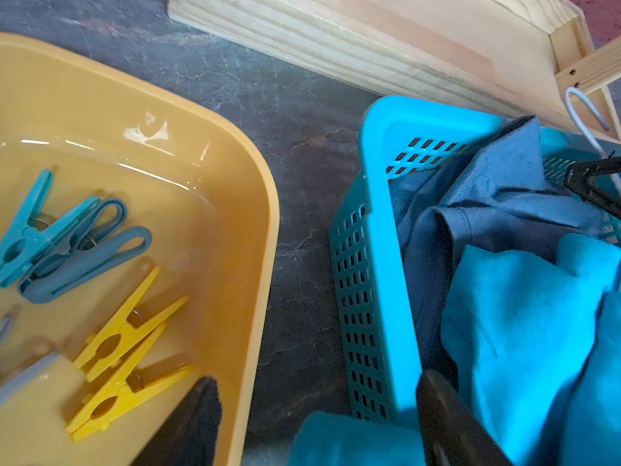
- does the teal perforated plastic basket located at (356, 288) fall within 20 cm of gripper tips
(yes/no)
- Yes.
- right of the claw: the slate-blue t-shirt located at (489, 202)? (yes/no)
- Yes.
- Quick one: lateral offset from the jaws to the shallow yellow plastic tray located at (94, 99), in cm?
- Close to 10.7 cm left.
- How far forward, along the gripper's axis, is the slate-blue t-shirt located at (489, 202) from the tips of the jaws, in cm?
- About 13.5 cm, forward only.
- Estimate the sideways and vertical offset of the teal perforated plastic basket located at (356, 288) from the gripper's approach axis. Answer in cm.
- Move 2.2 cm right and 5.1 cm down.
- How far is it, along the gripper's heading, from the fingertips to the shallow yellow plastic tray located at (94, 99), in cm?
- Roughly 10.6 cm.
